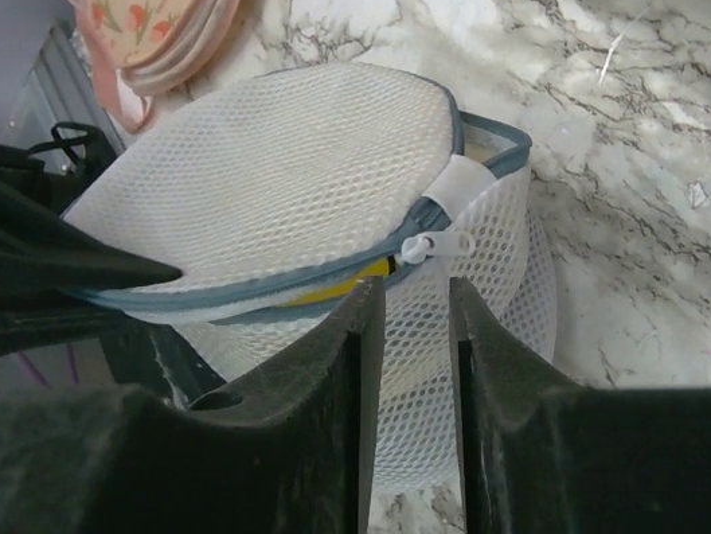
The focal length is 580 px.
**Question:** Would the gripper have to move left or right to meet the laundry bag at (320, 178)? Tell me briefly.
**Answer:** Hmm, left.

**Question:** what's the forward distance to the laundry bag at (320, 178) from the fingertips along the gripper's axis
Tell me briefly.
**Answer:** 50mm from the fingertips.

